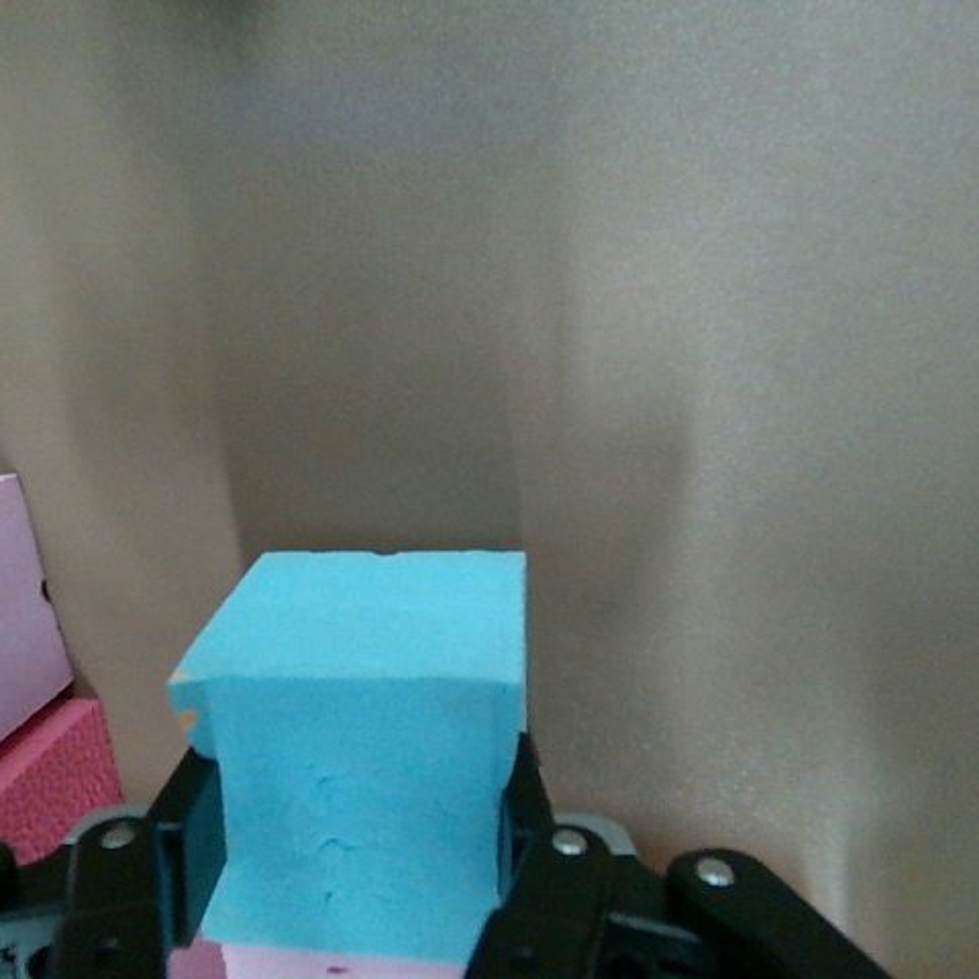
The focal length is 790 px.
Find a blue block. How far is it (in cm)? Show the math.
Position in the image: (351, 688)
Edges: (217, 757), (512, 757)
Span in pixels = 512 - 217 = 295 px
Real span: about 5.0 cm
Distance from the camera = focal length * real span / span in pixels = 790 * 5.0 / 295 = 13.4 cm
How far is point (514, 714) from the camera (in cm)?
12.8
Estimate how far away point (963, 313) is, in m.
0.152
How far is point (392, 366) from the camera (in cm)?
17.9
